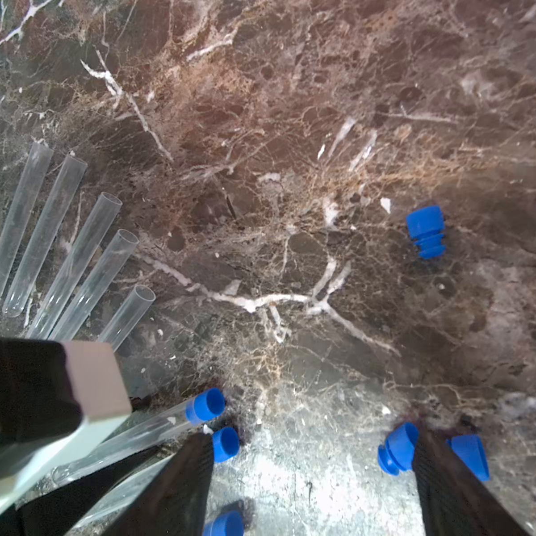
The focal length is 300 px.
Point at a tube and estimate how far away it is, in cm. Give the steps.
Pixel: (73, 170)
Edge pixels: (7, 316), (77, 159)
Size in pixels = sqrt((77 - 7)**2 + (316 - 159)**2) = 172 px
Real size ~ 15.6 cm
Depth = focal length * real size / size in pixels = 300 * 15.6 / 172 = 27.2 cm
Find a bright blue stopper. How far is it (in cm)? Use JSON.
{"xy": [466, 445], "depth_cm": 12.1}
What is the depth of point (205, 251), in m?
0.200
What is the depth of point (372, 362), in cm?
15.1
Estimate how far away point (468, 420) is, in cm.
13.3
